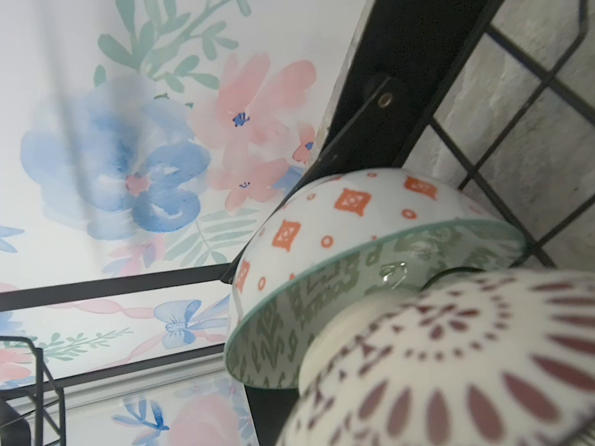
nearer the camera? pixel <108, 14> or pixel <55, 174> pixel <108, 14>
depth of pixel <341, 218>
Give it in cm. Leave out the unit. 11.0
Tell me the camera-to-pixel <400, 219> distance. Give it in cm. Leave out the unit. 10.5
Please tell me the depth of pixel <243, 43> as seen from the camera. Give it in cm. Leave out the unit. 25.4
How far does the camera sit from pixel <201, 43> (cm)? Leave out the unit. 24.4
